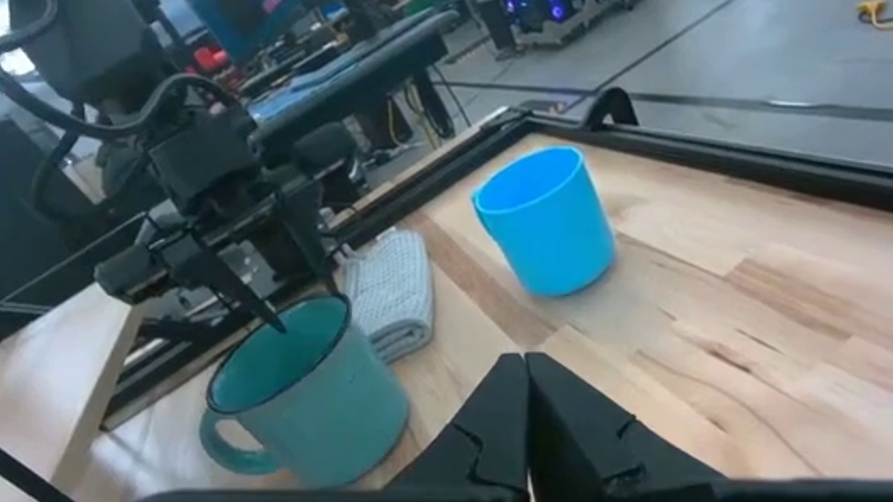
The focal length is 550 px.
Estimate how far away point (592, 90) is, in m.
3.35
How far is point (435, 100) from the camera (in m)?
1.54
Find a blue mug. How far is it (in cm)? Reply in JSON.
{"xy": [538, 207], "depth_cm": 37.7}
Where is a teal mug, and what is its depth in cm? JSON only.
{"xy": [305, 386], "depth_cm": 32.6}
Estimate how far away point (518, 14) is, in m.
4.76
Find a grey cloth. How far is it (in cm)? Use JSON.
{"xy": [388, 272], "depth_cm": 56.6}
